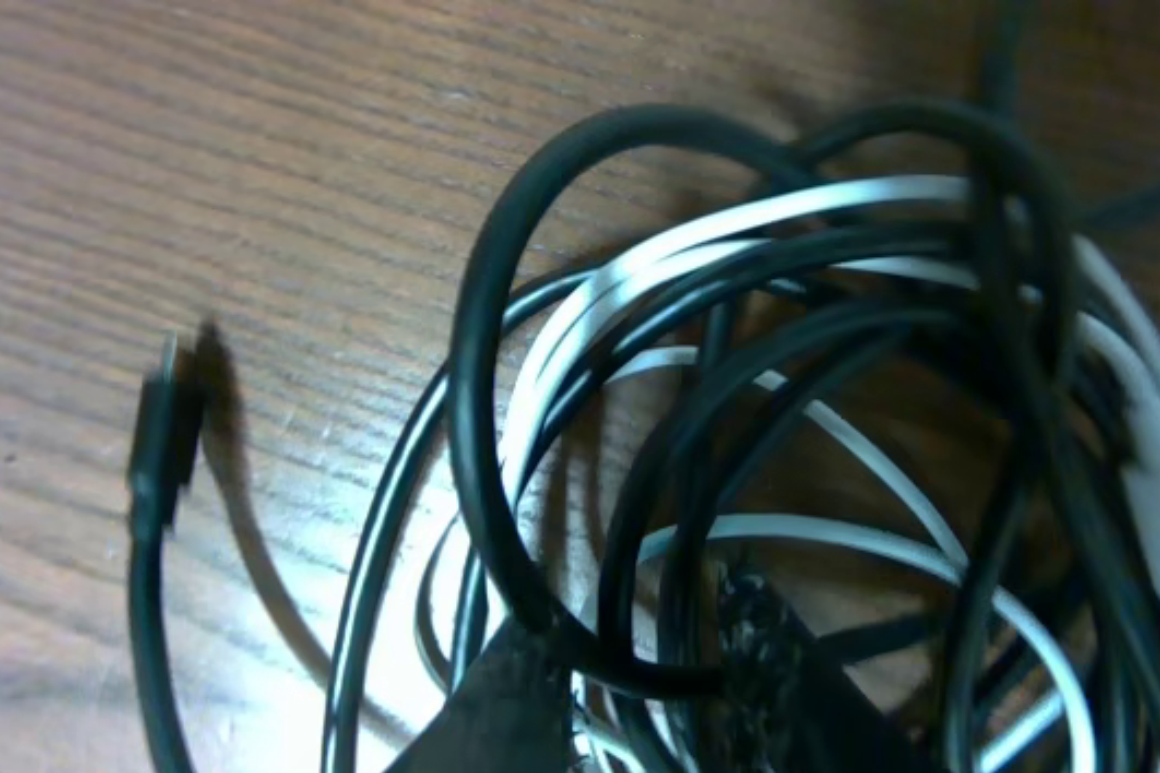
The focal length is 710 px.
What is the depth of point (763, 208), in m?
0.100
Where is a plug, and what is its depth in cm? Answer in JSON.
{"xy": [173, 391], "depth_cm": 11.7}
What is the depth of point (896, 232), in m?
0.096
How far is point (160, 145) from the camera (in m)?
0.120
